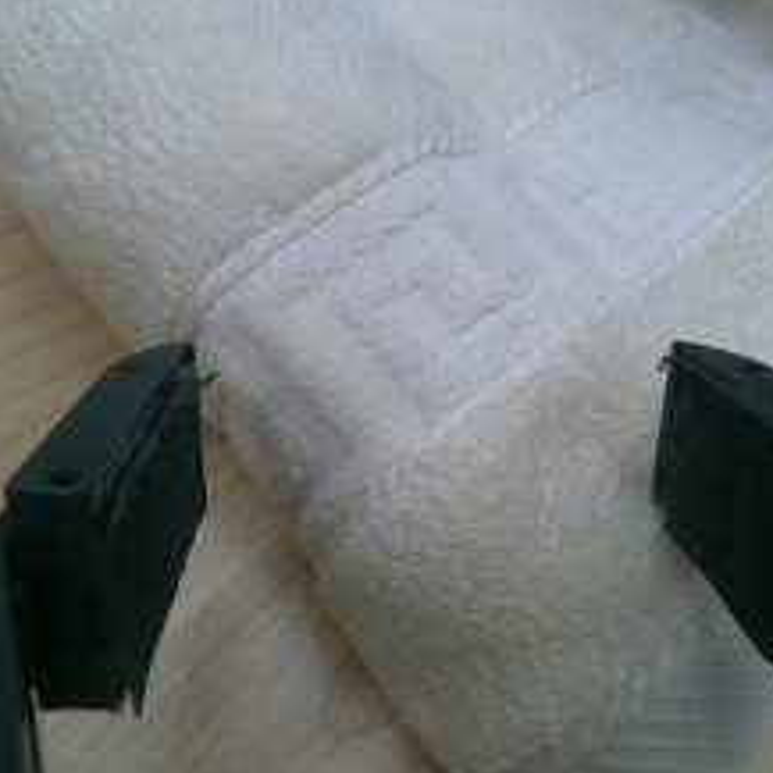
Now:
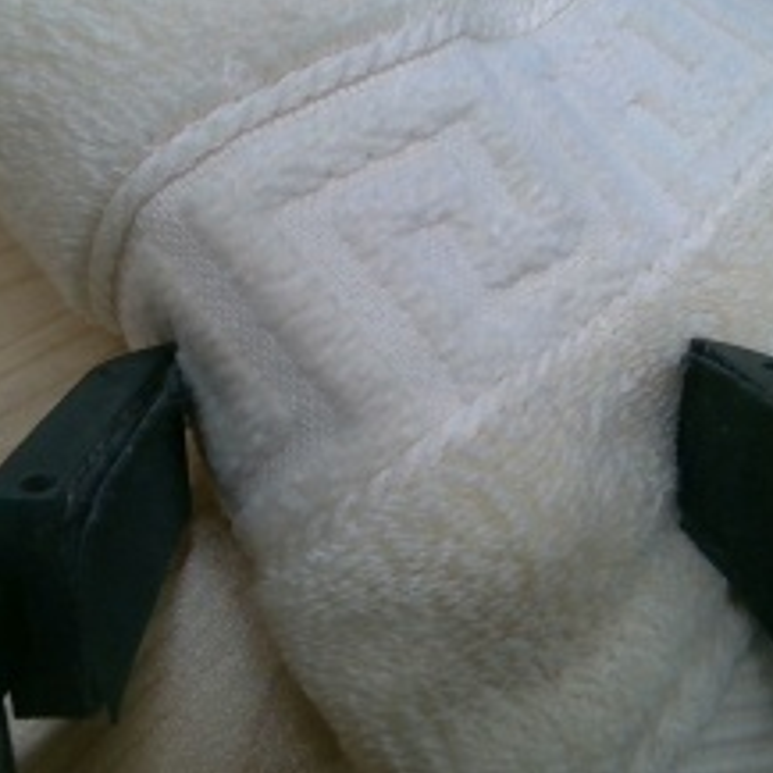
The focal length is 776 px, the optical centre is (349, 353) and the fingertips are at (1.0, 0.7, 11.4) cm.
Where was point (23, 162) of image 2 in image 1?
[125, 285]
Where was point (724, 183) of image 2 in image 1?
[658, 255]
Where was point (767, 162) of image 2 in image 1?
[693, 244]
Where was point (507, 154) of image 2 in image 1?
[466, 230]
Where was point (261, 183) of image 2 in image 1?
[281, 287]
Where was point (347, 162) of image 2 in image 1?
[341, 261]
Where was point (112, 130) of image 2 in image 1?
[182, 260]
